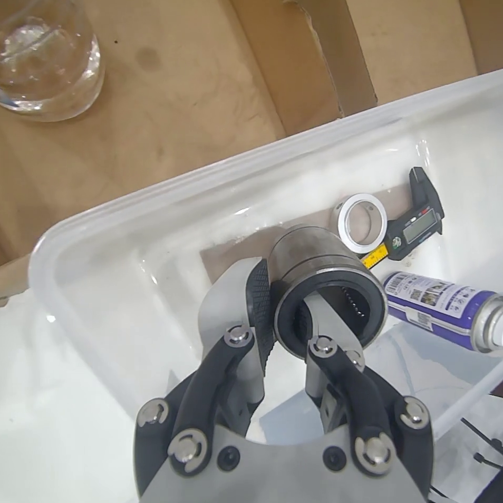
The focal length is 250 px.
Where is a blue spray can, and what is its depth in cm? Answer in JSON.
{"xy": [449, 307], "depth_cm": 17.5}
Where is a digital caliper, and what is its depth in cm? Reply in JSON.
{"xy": [416, 223], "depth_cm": 22.8}
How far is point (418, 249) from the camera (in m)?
0.254
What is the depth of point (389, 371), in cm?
22.2
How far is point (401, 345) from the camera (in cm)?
24.3
